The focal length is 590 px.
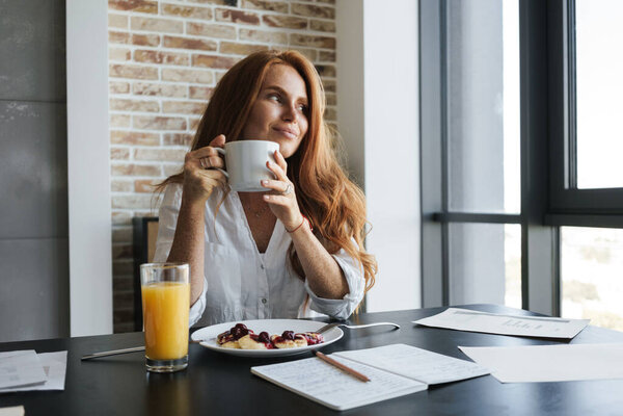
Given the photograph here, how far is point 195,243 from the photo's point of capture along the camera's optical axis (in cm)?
139

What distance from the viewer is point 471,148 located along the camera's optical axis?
109 inches

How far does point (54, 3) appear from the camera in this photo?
2.49 m

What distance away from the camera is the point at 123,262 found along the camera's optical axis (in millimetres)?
2680

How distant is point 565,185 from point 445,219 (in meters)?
0.76

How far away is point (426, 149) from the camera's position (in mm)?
2955

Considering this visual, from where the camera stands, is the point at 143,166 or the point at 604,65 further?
the point at 143,166

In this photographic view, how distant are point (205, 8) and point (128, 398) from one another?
245 centimetres

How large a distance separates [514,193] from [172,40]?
5.61 ft

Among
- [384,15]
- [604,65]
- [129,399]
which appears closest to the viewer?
[129,399]

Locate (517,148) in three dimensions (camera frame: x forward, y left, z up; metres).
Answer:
(2.45, -0.85, 0.25)

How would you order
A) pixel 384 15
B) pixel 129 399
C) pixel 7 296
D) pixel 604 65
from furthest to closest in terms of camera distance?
1. pixel 384 15
2. pixel 7 296
3. pixel 604 65
4. pixel 129 399

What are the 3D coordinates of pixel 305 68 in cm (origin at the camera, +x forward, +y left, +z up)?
(169, 2, 40)

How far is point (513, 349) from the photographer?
1.00 meters

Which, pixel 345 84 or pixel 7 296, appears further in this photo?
pixel 345 84

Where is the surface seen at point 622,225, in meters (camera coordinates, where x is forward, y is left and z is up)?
(1.89, -0.99, -0.05)

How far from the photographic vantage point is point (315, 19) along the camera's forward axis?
122 inches

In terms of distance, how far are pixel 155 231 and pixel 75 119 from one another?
1.90ft

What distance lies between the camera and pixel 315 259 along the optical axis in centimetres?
141

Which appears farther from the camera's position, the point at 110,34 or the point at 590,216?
the point at 110,34

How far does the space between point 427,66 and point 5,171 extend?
1.99m

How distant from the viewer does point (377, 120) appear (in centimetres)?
288

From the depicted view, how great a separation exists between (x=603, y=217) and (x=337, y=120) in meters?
1.50
